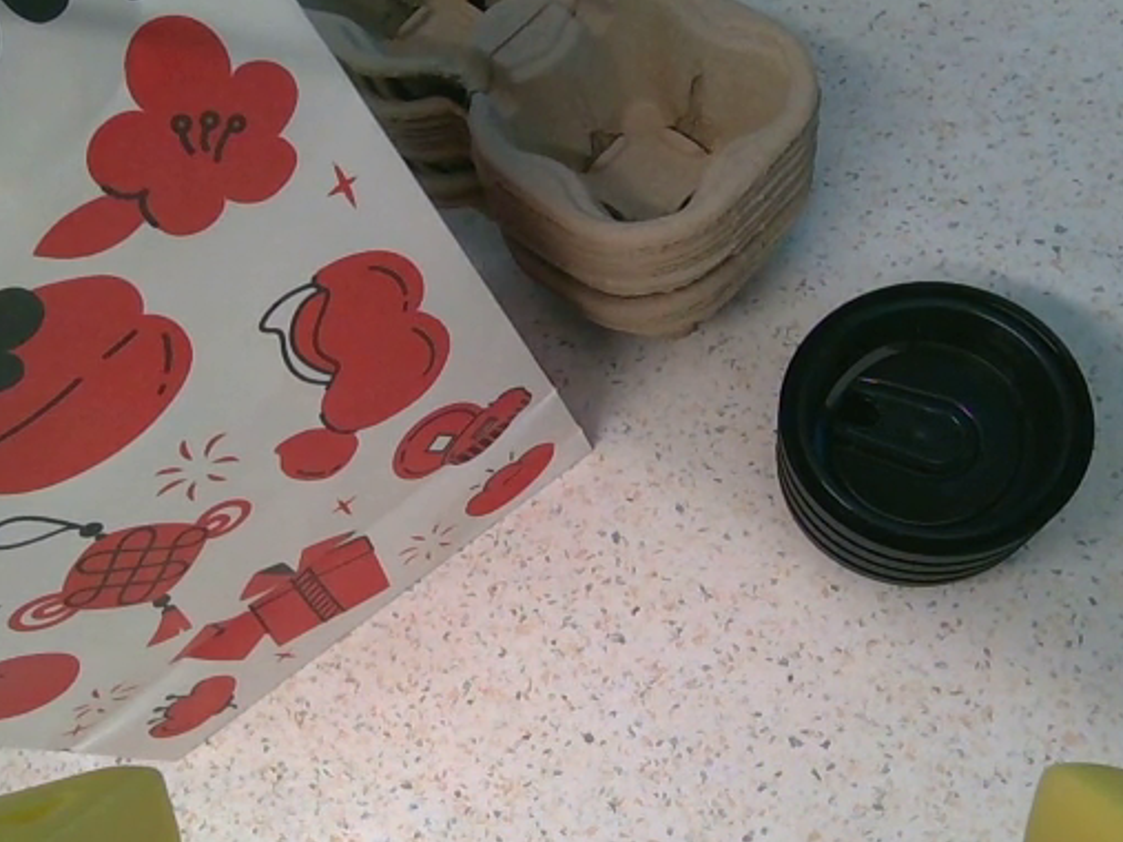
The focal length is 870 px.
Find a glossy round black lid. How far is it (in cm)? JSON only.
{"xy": [933, 406], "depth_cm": 27.6}
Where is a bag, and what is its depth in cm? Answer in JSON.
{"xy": [207, 388], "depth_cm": 20.3}
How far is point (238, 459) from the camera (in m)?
0.23
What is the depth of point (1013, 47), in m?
0.37
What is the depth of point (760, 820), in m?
0.28
